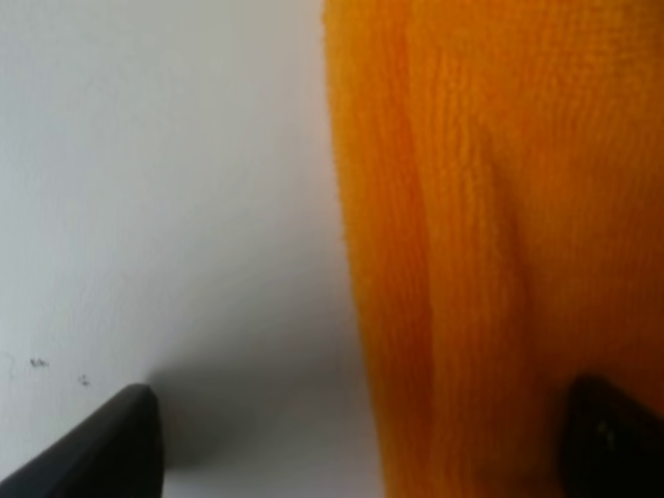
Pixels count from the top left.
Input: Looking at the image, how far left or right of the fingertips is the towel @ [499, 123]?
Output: Right 2.4 cm.
